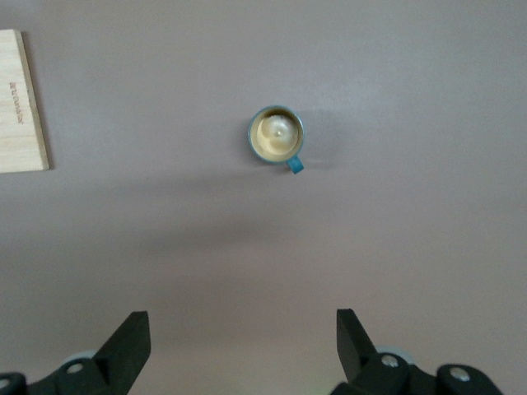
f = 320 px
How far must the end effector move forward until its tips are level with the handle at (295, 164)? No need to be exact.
Approximately 38 cm.
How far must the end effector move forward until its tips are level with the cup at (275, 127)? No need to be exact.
Approximately 41 cm.
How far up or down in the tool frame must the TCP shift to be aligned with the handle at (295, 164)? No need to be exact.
Up: 7 cm.
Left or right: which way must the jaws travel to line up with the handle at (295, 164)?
Right.
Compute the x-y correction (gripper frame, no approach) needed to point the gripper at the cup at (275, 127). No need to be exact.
Right: 3 cm / up: 14 cm.
